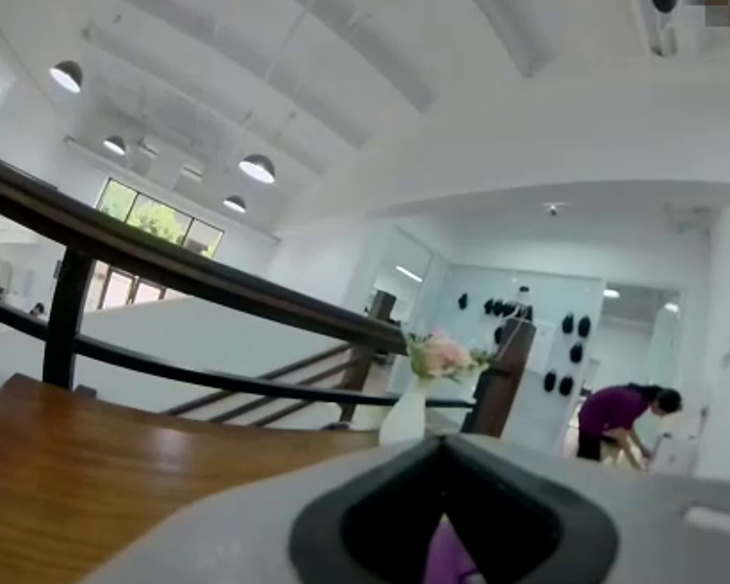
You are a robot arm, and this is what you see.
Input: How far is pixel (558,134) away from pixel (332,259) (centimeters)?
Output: Best guess: 319.6cm.
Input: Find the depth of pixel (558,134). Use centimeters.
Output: Pixel (558,134) sits about 156.8cm away.
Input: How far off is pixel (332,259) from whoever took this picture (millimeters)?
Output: 4017mm.
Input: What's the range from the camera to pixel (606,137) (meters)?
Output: 1.243m or so.
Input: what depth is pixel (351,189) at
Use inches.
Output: It's roughly 153.3in from the lens.
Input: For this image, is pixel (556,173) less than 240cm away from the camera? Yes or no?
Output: yes
